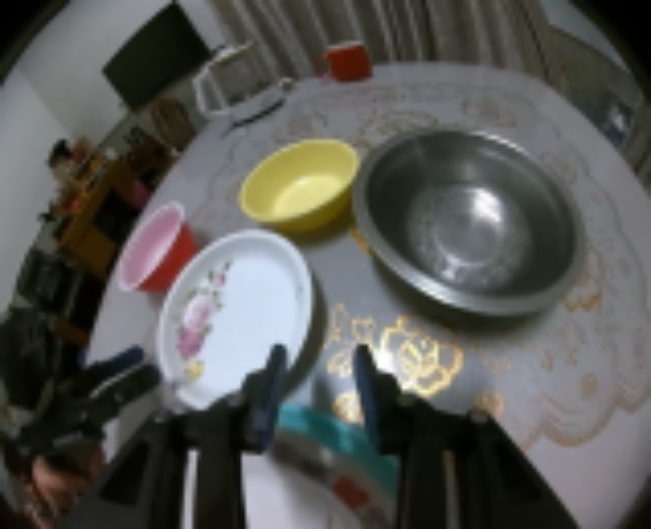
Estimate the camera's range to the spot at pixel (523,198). 143 millimeters
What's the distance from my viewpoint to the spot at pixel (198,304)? 219 millimeters
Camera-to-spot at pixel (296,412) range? 136 millimeters
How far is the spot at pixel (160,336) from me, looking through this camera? 190 millimeters
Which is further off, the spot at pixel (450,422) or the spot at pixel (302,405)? the spot at pixel (302,405)
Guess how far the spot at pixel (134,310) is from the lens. 268 millimeters
